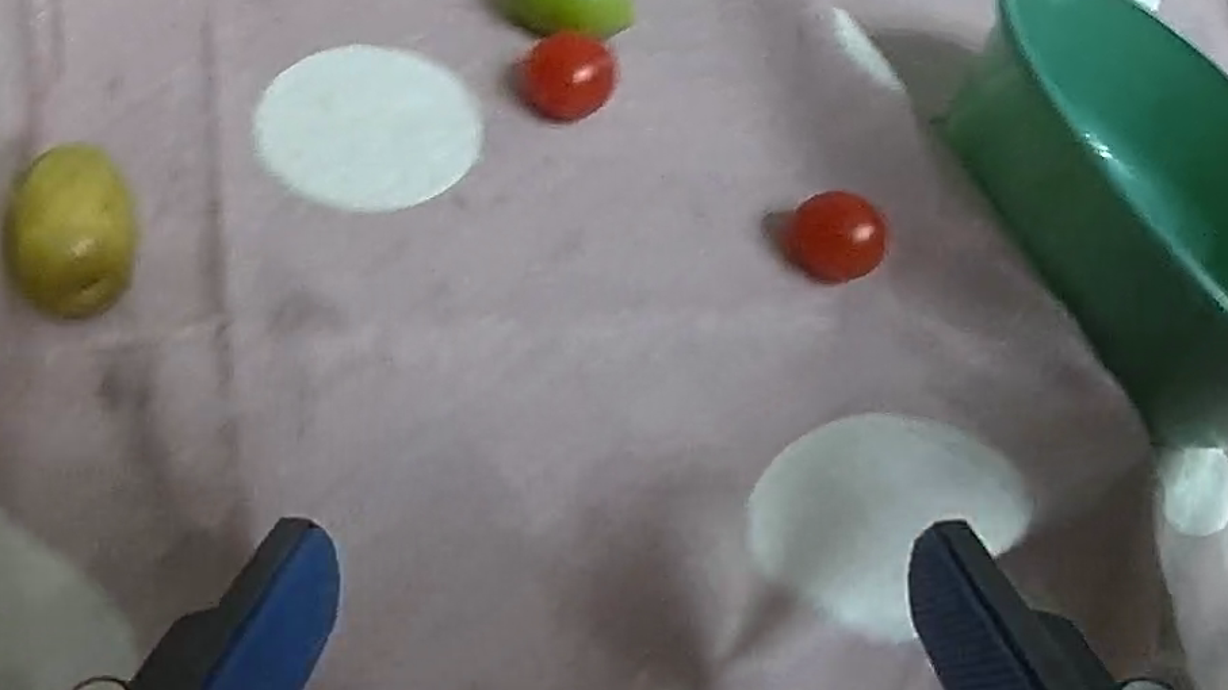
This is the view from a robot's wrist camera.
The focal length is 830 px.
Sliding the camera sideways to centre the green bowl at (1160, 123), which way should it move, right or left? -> right
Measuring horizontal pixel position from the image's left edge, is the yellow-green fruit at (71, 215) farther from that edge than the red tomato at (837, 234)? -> no
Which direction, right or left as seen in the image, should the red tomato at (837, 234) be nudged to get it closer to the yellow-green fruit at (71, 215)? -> left
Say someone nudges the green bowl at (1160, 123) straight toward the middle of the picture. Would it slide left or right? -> left
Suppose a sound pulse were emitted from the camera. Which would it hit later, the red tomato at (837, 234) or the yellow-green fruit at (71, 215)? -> the red tomato
